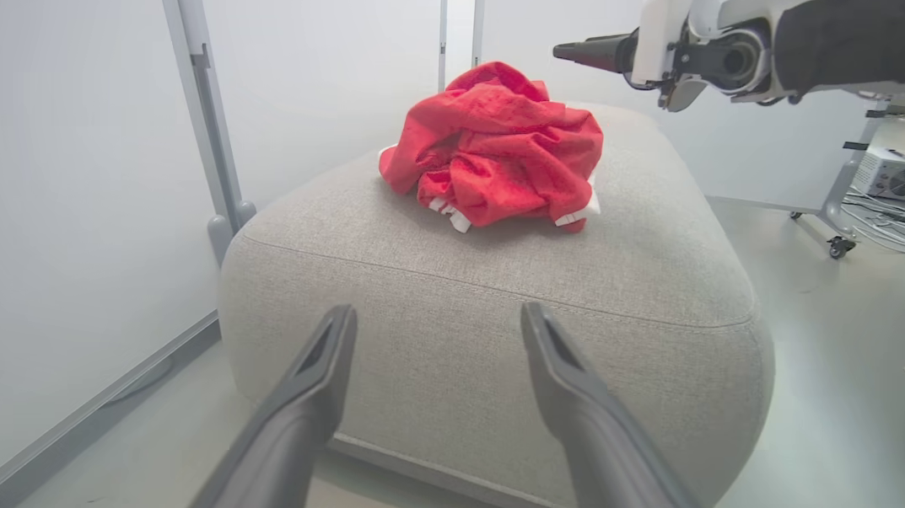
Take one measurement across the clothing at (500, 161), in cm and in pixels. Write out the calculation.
Physical size: about 15.8 cm
Opposite edges: (460, 230), (545, 88)
Size in pixels = sqrt((545 - 460)^2 + (230 - 88)^2) = 165 px
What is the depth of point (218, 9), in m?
0.634
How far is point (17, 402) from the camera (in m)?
0.473
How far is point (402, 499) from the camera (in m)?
0.537
